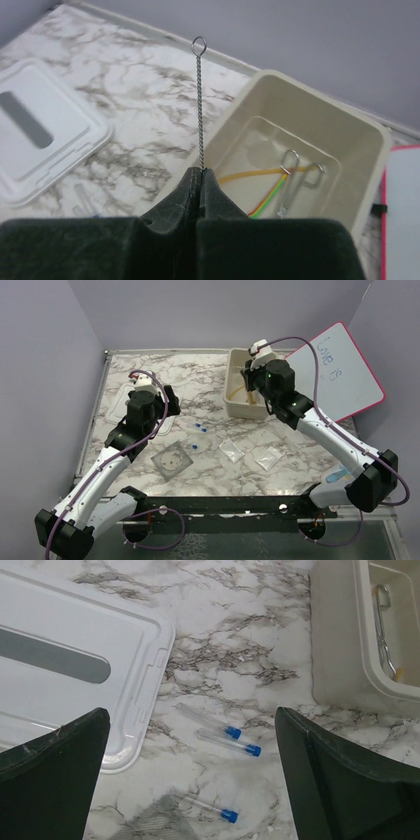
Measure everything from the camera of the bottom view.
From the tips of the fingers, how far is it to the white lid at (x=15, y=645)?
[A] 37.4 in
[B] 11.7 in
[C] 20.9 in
[B] 11.7 in
